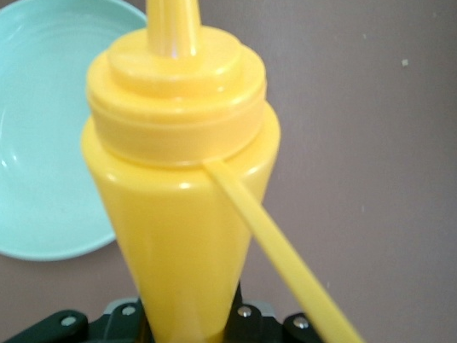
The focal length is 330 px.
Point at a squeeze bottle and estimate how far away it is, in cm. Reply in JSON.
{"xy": [177, 101], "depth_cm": 6.0}
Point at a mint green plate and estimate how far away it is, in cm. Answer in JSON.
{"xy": [20, 193], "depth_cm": 24.5}
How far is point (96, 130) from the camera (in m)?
0.067
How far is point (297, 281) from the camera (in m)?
0.065
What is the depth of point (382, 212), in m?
0.227
